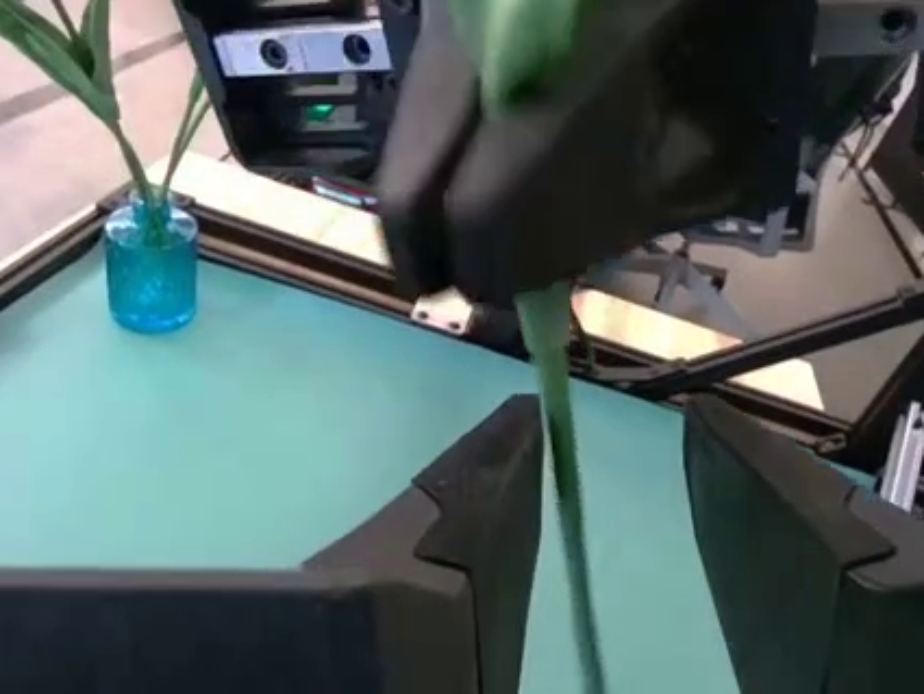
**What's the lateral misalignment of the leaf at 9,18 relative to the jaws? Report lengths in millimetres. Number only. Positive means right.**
-295

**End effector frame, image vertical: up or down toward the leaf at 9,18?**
up

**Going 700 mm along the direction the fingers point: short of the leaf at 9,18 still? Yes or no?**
no

